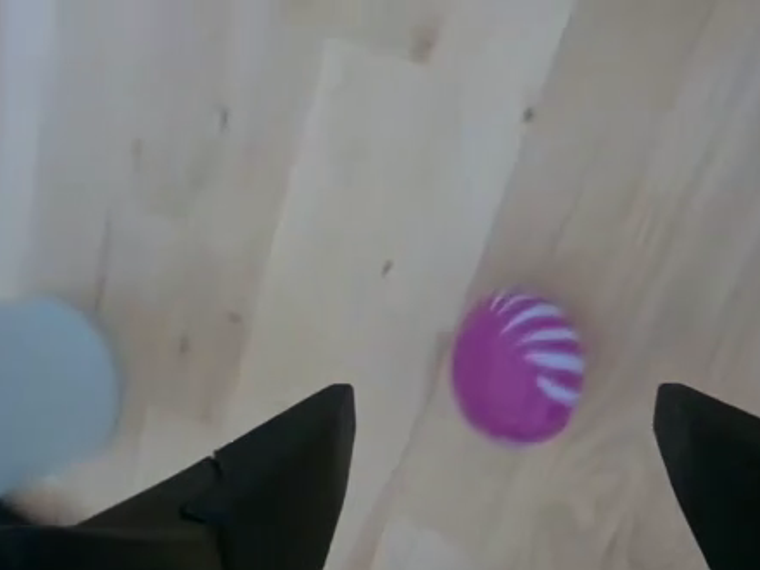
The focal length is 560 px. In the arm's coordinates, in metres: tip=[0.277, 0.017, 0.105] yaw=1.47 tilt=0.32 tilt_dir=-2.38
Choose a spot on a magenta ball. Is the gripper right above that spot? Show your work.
Magenta ball: pixel (519, 367)
Where the gripper would land: (548, 341)
Offset right in the image ≈ -0.010 m
Offset up in the image ≈ -0.009 m
Image right, in the arm's axes = (cos(yaw), sin(yaw)) = (cos(1.47), sin(1.47)) = (0.101, 0.995)
Image up, in the arm's axes = (-sin(yaw), cos(yaw)) = (-0.995, 0.101)
Move = offset right × image right + offset up × image up = -0.010 × (0.101, 0.995) + (-0.009) × (-0.995, 0.101) = (0.008, -0.011) m
Target = tip + move = (0.277, 0.017) + (0.008, -0.011) = (0.285, 0.006) m
Length of the move = √(0.008² + (-0.011)²) = 0.014 m
Lined up (within 0.02 m)? 0.014 < 0.02, so yes
